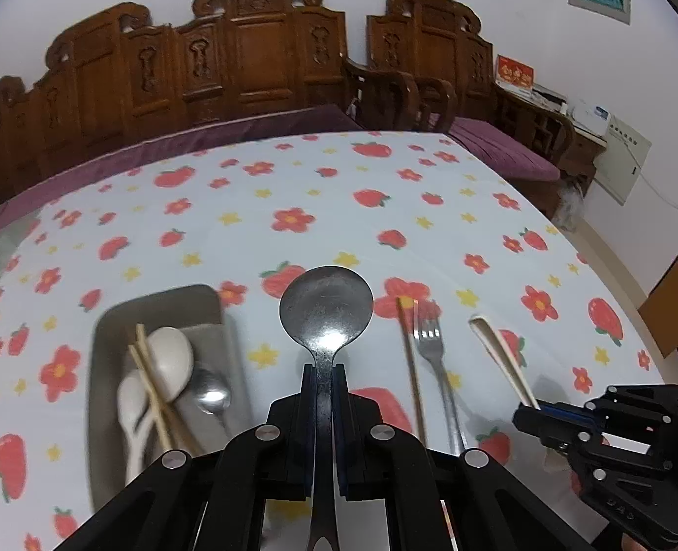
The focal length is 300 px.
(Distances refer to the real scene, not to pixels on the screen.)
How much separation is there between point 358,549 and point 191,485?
171 mm

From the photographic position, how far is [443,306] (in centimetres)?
30.4

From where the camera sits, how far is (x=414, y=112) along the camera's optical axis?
706mm

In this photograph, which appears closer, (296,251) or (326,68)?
(296,251)

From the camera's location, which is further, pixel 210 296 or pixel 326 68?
pixel 326 68

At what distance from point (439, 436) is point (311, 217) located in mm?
300

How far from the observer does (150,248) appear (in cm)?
34.2

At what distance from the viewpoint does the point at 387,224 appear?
394mm

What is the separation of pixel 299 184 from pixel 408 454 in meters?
0.436

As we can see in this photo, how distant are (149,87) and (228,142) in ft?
1.683

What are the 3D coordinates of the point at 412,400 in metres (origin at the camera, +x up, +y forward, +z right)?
(-0.103, 0.231, 0.062)

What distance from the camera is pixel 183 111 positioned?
96.5 centimetres

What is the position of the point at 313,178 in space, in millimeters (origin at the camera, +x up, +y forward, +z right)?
(157, 470, -40)

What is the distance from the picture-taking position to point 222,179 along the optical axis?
0.463m

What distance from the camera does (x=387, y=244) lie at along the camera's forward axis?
36.5 centimetres

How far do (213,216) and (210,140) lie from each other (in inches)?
26.37

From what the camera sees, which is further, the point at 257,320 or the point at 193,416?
the point at 257,320

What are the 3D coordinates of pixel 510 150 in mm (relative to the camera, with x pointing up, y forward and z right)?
(492, 959, 663)

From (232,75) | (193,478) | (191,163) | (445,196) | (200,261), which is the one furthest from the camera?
(232,75)

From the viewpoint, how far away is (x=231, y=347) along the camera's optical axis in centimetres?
25.3

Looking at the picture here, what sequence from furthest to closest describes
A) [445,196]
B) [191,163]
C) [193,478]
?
[191,163] > [445,196] > [193,478]

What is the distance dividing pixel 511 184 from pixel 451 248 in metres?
0.778

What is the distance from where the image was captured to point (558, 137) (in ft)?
3.128
